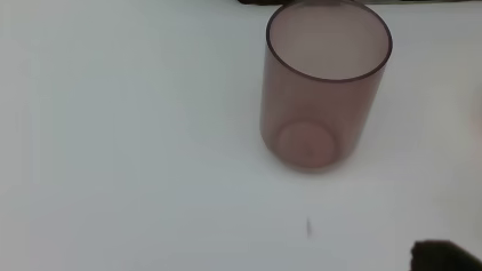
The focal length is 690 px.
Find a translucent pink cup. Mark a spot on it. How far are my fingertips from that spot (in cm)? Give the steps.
Where the fingertips would meet: at (201, 267), depth: about 12.4 cm
Translucent pink cup: at (329, 45), depth: about 40.7 cm
Ahead = object depth - fingertip depth = 40.7 - 12.4 = 28.3 cm
Right of the fingertips: about 8.3 cm
Down from the fingertips: about -6.1 cm
Distance = sqrt(ahead^2 + right^2 + down^2) = sqrt(28.3^2 + 8.3^2 + (-6.1)^2) = 30.1 cm
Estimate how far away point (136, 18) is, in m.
0.528
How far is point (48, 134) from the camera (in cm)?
45.8
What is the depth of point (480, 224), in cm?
41.4
